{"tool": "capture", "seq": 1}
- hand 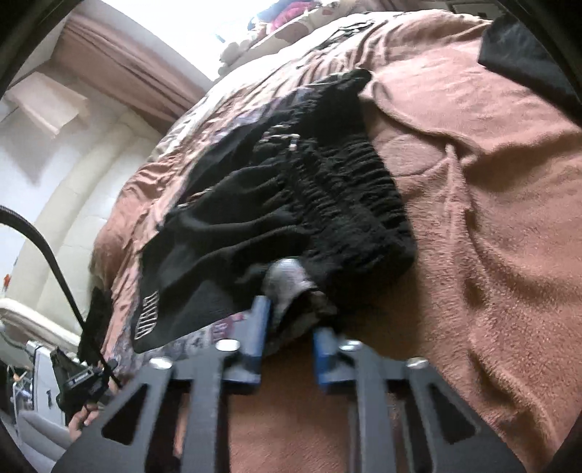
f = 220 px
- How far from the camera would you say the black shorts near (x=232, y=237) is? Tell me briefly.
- Looks like 0.162 m.
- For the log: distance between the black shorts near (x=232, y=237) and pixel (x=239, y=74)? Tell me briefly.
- 1.164 m or so.
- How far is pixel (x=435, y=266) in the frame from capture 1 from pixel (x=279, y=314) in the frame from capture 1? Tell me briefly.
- Around 0.088 m.
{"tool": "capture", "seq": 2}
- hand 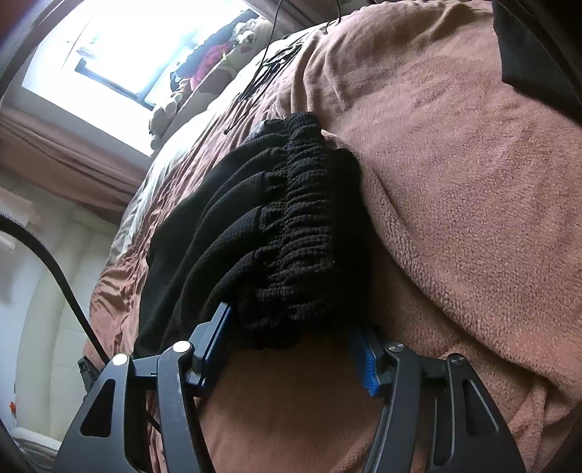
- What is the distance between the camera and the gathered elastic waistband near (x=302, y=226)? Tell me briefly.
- Somewhere near 0.106 m.
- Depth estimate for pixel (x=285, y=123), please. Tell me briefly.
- Its depth is about 0.151 m.
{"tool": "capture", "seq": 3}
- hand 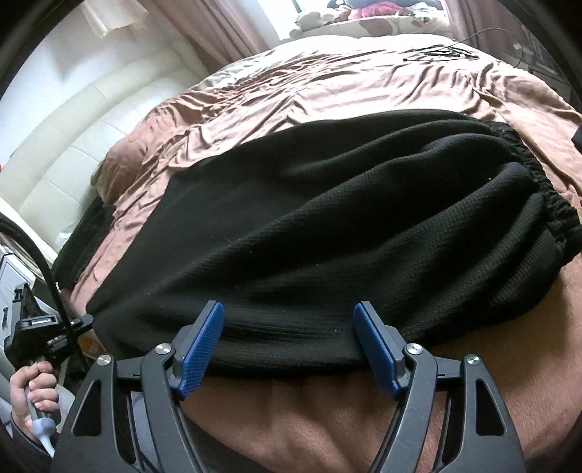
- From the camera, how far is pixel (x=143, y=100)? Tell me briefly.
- I'd estimate 0.809 m.
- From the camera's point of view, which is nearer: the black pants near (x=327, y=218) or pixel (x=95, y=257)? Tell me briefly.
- It looks like the black pants near (x=327, y=218) is nearer.
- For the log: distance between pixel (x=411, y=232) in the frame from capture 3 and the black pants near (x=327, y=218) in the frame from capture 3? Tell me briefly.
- The distance is about 0.051 m.
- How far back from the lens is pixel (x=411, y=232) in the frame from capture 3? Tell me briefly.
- Depth: 0.118 m.
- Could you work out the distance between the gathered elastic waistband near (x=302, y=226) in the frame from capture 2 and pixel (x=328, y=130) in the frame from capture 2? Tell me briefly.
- They're about 0.129 m apart.
